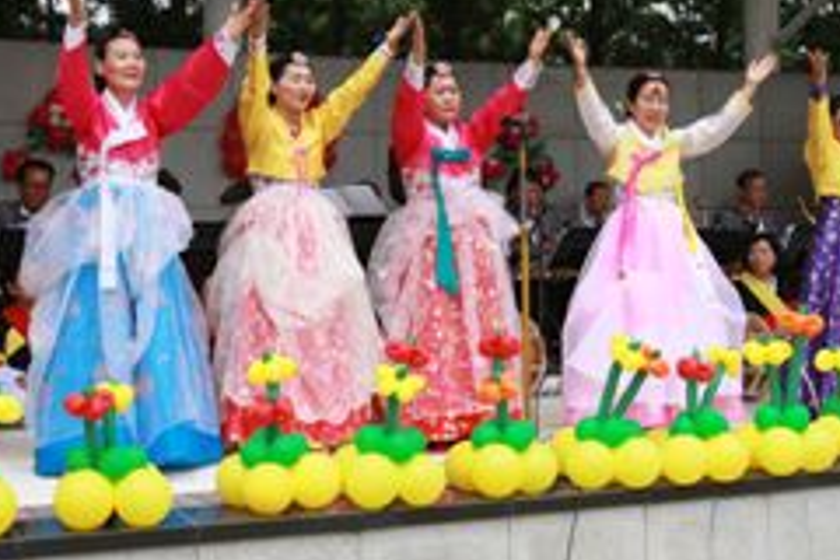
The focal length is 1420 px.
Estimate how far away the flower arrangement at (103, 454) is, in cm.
342.0
